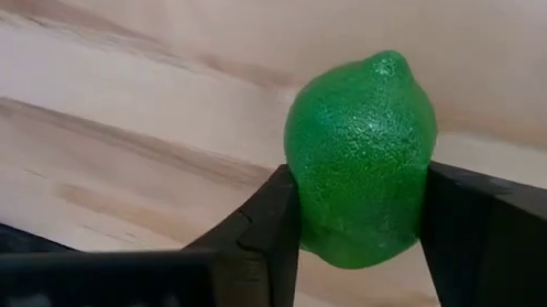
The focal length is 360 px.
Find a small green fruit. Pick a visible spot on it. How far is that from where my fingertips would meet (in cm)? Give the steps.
Where the fingertips would meet: at (354, 177), depth ~ 10.9 cm
Small green fruit: at (360, 122), depth ~ 8.4 cm
Ahead = object depth - fingertip depth = 8.4 - 10.9 = -2.5 cm
Right of the fingertips ~ -0.1 cm
Down from the fingertips ~ -1.7 cm
Distance = sqrt(ahead**2 + right**2 + down**2) = sqrt((-2.5)**2 + (-0.1)**2 + (-1.7)**2) = 3.0 cm
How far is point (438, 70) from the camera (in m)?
0.104
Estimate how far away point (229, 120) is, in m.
0.133
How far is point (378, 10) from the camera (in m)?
0.103
